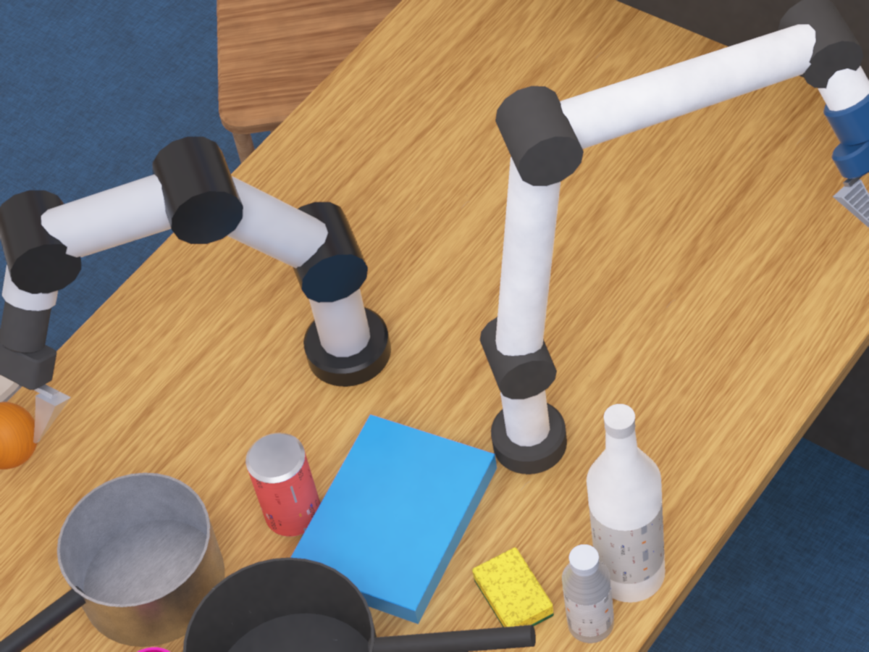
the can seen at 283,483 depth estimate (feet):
7.0
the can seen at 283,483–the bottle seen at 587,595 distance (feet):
1.2
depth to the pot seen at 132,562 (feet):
7.3
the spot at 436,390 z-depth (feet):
7.6
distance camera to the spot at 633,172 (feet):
8.2
